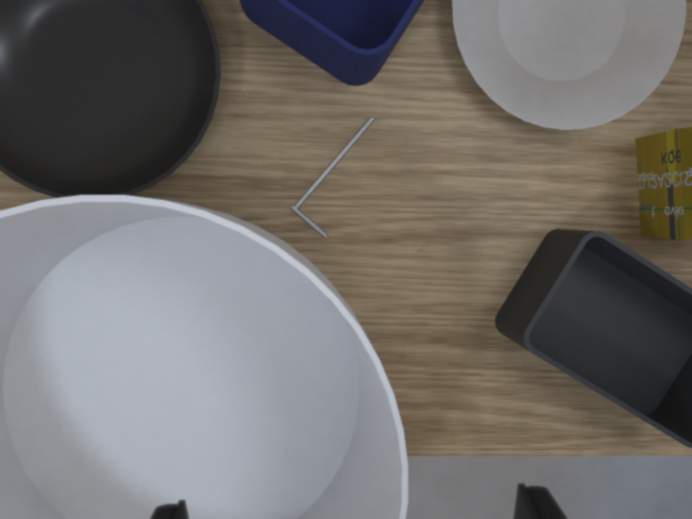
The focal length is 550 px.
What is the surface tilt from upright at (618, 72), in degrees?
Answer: 65
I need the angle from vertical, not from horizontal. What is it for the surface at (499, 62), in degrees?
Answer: 67
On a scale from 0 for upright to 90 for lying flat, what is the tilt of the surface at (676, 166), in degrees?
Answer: 1
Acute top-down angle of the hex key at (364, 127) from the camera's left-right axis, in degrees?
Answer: 49
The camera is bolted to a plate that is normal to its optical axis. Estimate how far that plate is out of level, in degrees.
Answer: 6
